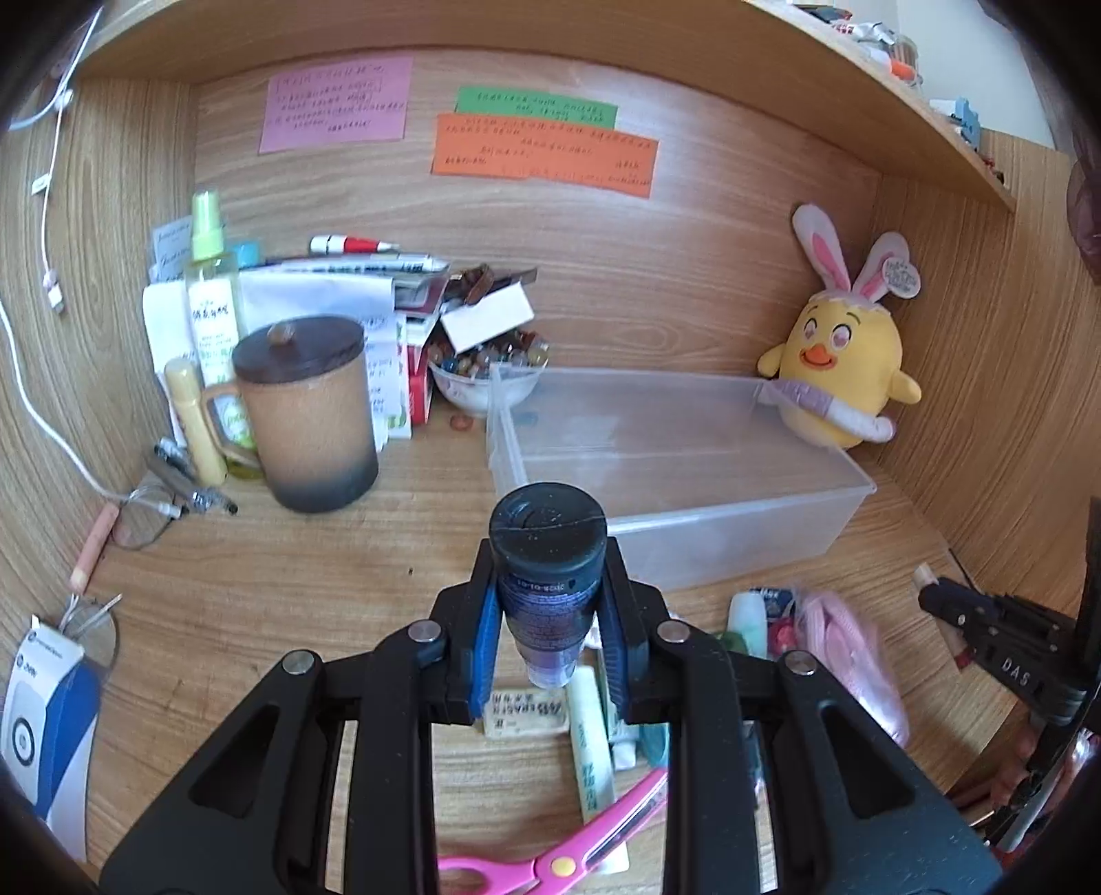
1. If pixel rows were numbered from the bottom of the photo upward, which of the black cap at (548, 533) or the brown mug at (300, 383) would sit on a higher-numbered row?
The brown mug
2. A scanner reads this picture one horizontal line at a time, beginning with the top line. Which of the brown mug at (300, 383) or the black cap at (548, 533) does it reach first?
The brown mug
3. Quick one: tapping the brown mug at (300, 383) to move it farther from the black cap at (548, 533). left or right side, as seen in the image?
Right
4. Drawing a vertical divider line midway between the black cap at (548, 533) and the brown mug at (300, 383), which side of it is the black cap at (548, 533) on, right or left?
Right
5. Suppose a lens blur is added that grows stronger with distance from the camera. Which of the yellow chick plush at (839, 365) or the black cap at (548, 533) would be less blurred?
The black cap
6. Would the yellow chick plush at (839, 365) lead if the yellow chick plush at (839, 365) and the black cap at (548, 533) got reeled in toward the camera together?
No
